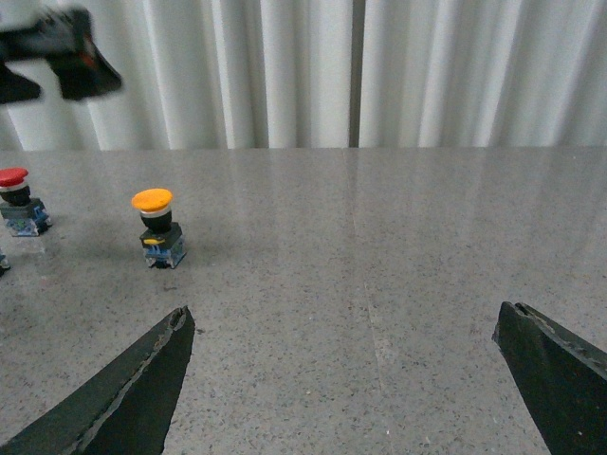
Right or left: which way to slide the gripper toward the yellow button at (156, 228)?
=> Left.
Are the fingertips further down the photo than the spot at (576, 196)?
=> Yes.
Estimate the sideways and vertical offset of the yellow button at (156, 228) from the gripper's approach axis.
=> Left 6.0 inches, then down 4.4 inches.
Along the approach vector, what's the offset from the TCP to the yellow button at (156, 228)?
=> Roughly 9.5 inches.
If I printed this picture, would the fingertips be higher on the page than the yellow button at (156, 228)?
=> No.
